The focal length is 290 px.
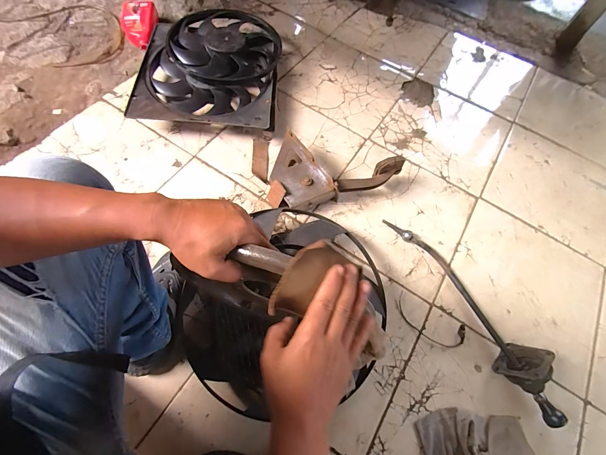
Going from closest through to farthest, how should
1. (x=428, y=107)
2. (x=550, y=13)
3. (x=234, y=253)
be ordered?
(x=234, y=253)
(x=428, y=107)
(x=550, y=13)

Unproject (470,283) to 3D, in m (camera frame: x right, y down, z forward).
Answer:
(0.443, 0.147, 0.762)

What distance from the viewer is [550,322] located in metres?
0.732

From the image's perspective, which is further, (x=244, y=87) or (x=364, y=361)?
(x=244, y=87)

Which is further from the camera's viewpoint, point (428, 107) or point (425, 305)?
point (428, 107)

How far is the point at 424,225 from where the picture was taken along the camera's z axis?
0.839 metres

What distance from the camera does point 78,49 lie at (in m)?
0.973

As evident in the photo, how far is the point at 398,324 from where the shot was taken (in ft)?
2.357

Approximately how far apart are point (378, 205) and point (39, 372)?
0.780 meters

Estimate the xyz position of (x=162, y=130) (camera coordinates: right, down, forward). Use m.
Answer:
(-0.431, -0.297, 0.883)

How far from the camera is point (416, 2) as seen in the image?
1250 mm

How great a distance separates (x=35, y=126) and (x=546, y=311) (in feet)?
4.861

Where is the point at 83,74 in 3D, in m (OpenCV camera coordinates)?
(-0.706, -0.494, 0.928)

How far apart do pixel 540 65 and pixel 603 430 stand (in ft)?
3.976

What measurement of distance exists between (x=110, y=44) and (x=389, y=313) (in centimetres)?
125.7

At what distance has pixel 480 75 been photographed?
110.4 cm

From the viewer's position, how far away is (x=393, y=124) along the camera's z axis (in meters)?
0.994

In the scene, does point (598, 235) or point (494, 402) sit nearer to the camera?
point (494, 402)

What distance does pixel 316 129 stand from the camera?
960 millimetres

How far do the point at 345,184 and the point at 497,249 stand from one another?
0.464 meters

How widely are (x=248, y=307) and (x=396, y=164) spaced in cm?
54.8

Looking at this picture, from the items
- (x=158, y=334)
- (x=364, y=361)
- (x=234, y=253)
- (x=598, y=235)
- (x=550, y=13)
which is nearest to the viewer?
(x=234, y=253)

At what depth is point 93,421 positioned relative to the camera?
0.330 m
